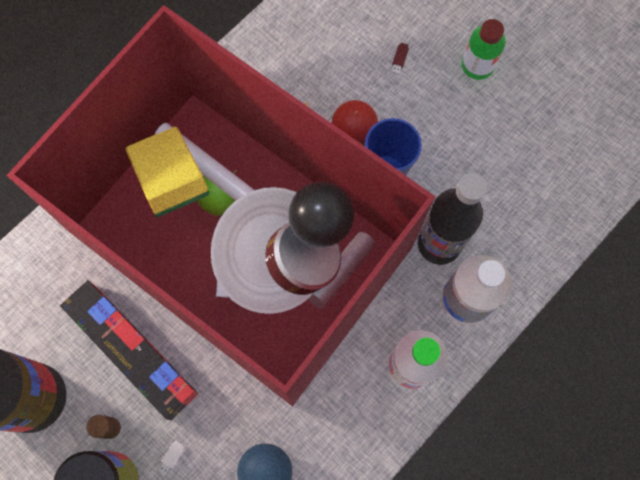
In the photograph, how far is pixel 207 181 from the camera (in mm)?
1013

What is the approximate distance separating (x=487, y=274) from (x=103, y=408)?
506 mm

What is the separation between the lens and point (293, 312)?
3.378 feet

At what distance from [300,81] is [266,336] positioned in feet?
1.20

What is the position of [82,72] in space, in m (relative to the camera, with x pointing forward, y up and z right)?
(1.882, 0.399, -0.565)

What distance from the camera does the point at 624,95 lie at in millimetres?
1117

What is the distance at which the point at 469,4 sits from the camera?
1.15m

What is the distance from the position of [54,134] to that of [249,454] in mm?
429

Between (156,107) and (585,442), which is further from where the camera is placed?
(585,442)

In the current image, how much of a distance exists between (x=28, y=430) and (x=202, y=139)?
43.7 cm

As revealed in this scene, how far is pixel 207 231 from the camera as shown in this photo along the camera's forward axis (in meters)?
1.06

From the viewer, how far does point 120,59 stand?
88.7 cm

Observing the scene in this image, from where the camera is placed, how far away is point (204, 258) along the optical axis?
1048 millimetres

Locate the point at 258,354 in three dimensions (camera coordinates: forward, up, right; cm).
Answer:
(101.5, -14.7, -7.9)

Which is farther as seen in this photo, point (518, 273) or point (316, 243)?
point (518, 273)

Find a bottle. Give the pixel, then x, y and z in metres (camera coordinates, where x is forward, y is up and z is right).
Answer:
(417, 360), at (0.870, -0.133, 0.107)

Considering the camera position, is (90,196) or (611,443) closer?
(90,196)

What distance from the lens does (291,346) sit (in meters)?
1.02

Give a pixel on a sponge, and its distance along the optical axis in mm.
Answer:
(167,171), 919 mm
